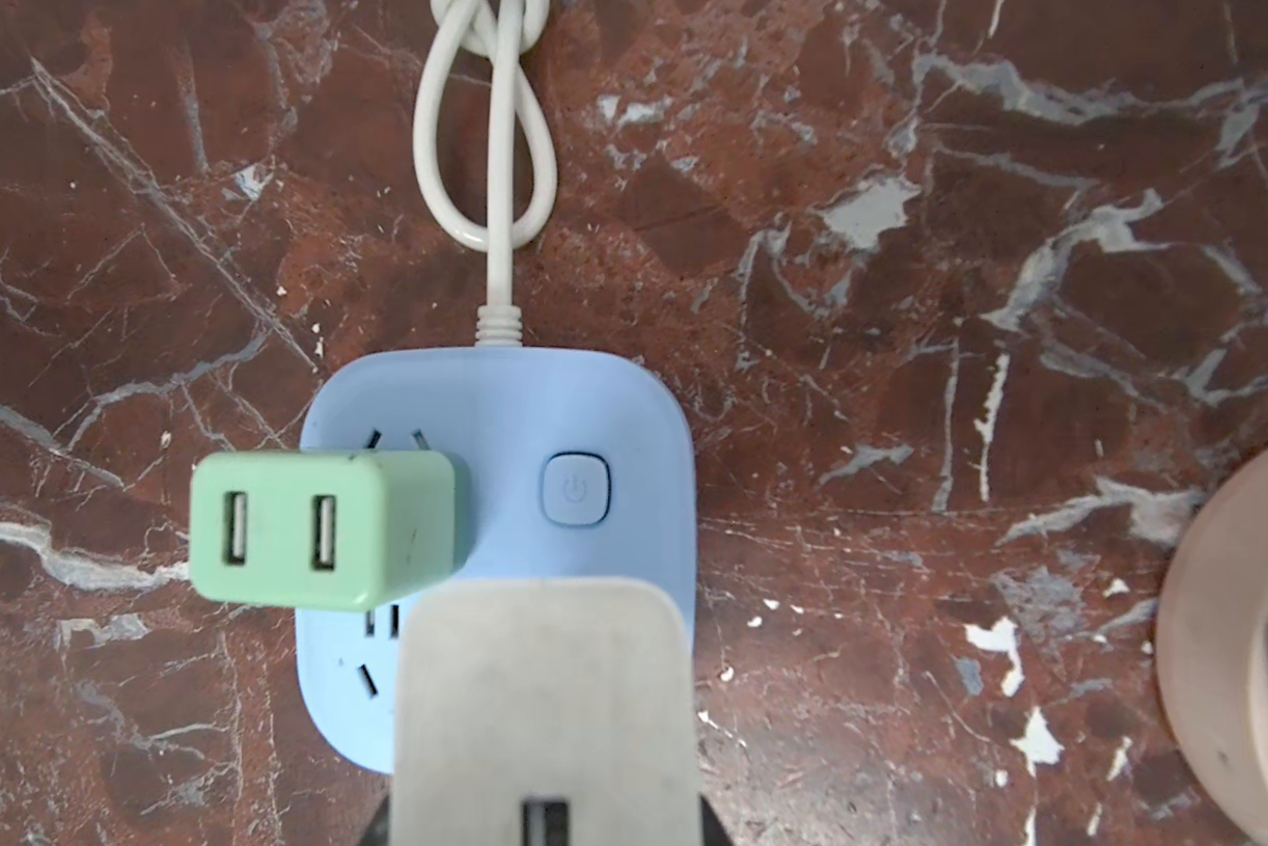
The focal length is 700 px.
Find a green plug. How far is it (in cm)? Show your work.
Pixel: (329, 531)
Edges: (189, 530), (455, 530)
Apparent span = 455 − 189 = 266 px
True span ≈ 4.9 cm
Depth = focal length × true span / apparent span = 700 × 4.9 / 266 = 12.9 cm
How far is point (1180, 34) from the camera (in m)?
0.158
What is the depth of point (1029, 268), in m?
0.165
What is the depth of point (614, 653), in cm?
7.4
